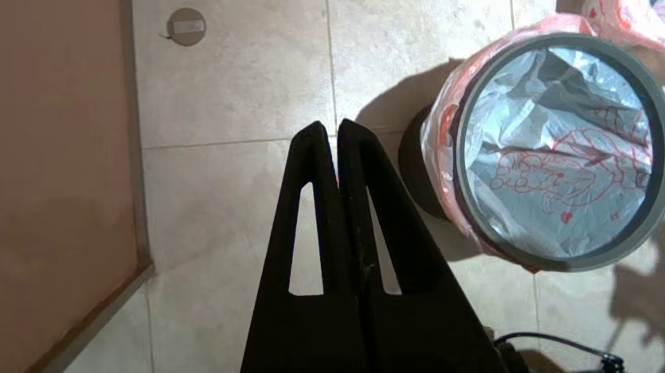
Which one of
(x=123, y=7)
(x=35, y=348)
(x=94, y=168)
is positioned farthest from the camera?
(x=123, y=7)

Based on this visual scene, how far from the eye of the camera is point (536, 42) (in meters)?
0.57

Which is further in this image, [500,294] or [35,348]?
[500,294]

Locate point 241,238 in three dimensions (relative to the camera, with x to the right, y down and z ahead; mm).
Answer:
(-146, 81, 805)

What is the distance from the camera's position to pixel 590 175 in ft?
2.09

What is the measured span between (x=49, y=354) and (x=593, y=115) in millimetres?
633

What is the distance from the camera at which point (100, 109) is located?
580mm

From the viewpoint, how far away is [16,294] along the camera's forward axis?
0.33 m

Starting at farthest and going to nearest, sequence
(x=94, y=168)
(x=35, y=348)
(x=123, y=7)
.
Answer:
(x=123, y=7)
(x=94, y=168)
(x=35, y=348)

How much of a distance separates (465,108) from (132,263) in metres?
0.47

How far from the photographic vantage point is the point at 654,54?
90.8cm

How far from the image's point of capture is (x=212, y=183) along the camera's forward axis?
79.8cm

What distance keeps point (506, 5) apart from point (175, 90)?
1.811 ft

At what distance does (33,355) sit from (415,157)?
0.57 m

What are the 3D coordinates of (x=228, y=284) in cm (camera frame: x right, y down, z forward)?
(-16.5, 15.2, 80.3)

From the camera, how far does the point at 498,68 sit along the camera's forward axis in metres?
0.56

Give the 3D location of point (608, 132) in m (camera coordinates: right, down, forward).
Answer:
(0.331, -0.066, 0.656)

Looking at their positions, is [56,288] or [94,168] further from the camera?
[94,168]

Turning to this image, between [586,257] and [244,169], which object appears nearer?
[586,257]

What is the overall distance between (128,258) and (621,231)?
0.59 metres

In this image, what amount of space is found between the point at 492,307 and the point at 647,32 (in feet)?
1.52

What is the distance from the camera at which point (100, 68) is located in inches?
23.31

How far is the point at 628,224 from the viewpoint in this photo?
23.72 inches
